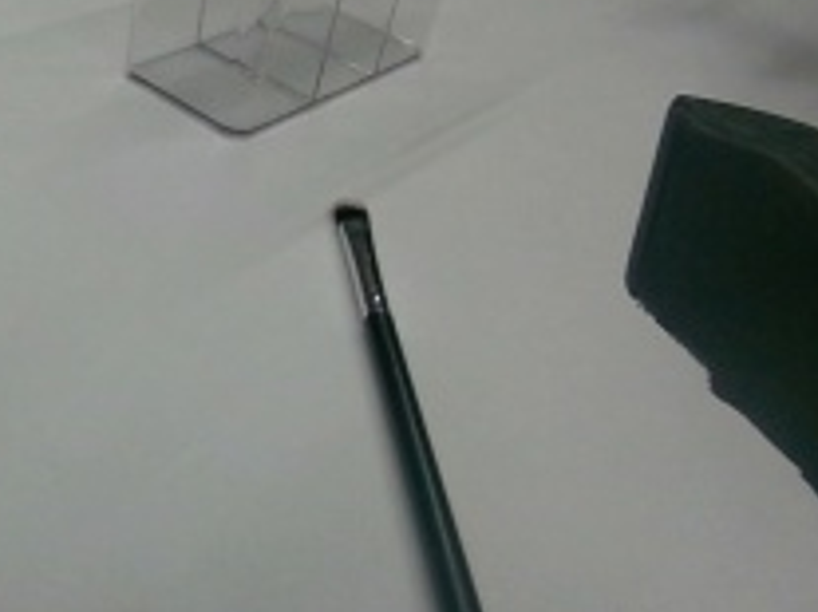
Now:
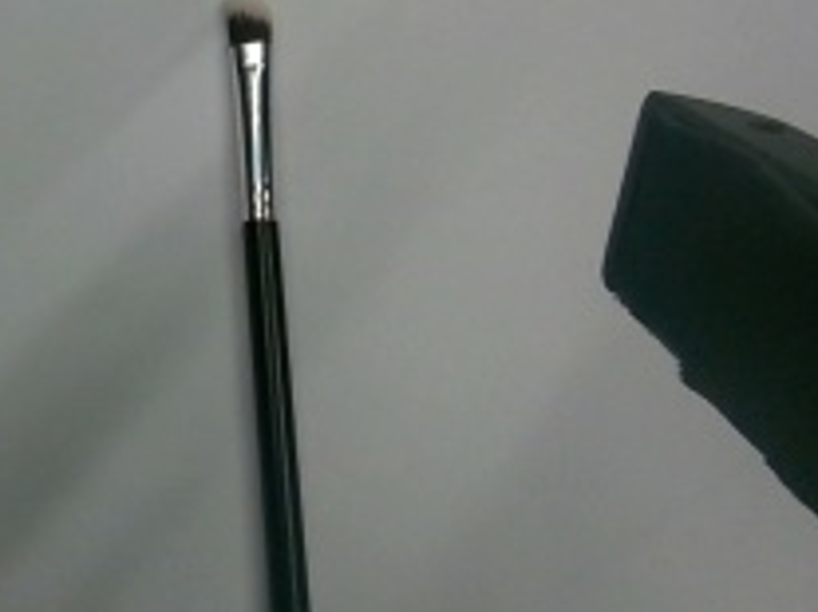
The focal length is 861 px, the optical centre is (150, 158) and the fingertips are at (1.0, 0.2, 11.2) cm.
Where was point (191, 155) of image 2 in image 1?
[308, 291]
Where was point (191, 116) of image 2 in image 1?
[306, 270]
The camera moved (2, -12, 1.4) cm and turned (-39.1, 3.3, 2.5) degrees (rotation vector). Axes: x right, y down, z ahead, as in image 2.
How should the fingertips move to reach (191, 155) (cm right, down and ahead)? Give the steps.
In image 1: (308, 291)
Lens distortion: small
Corrected for the turn = (308, 291) rotated by (39.1, -3.3, -2.5) degrees = (266, -351)
Shift in y = -351 - 155 = -506 px
Pixels from centre = -351 - 158 = -509 px
Depth = (focal length * move down - pixels from centre * move ahead) / shift = (861 * (-12) - (-509) * 1.4) / (-506) = (-10332 - (-712.6)) / (-506) = -9619.4 / (-506) = 19.0 cm
Right of the camera = (x - centre x) * depth / focal length = (191 - 150) * 19.0 / 861 = 0.9 cm
Down from the camera = (y - centre y) * depth / focal length = (155 - 158) * 19.0 / 861 = -0.1 cm
From the fingertips = (right, down, depth) - fingertips = (0.9, -0.1, 19.0) - (1.0, 0.2, 11.2) = (-0.1, -0.3, 7.8) cm
Between the fingers? no
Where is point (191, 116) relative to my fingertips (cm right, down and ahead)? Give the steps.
In image 1: (306, 270)
Lens distortion: small
Corrected for the turn = (306, 270) rotated by (39.1, -3.3, -2.5) degrees = (266, -379)
Shift in y = -379 - 116 = -495 px
Pixels from centre = -379 - 158 = -537 px
Depth = (focal length * move down - pixels from centre * move ahead) / shift = (861 * (-12) - (-537) * 1.4) / (-495) = (-10332 - (-751.8)) / (-495) = -9580.2 / (-495) = 19.4 cm
Right of the camera = (x - centre x) * depth / focal length = (191 - 150) * 19.4 / 861 = 0.9 cm
Down from the camera = (y - centre y) * depth / focal length = (116 - 158) * 19.4 / 861 = -0.9 cm
From the fingertips = (right, down, depth) - fingertips = (0.9, -0.9, 19.4) - (1.0, 0.2, 11.2) = (-0.1, -1.1, 8.2) cm
Between the fingers? no
